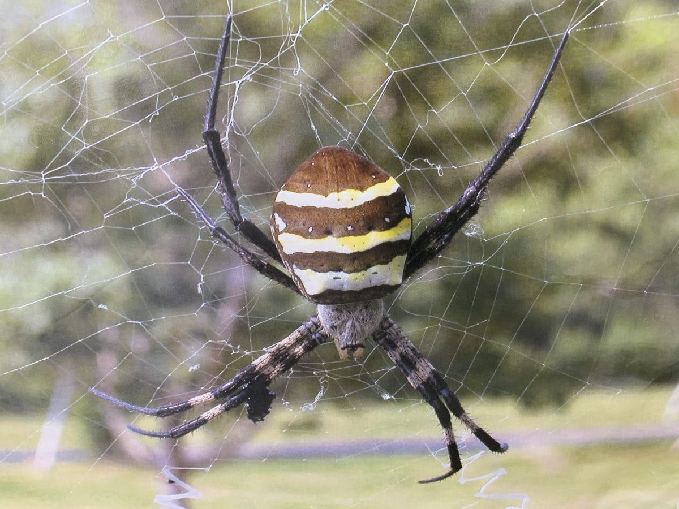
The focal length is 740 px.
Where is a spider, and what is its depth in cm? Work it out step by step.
Location: (338, 267)
Edges: (179, 436), (566, 33)
Span in pixels = sqrt((566 - 179)^2 + (436 - 33)^2) = 559 px
True span: about 5.8 cm
Depth = focal length * true span / span in pixels = 740 * 5.8 / 559 = 7.7 cm
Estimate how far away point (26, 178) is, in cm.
10.6
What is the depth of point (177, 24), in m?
0.102
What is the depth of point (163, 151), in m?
0.108
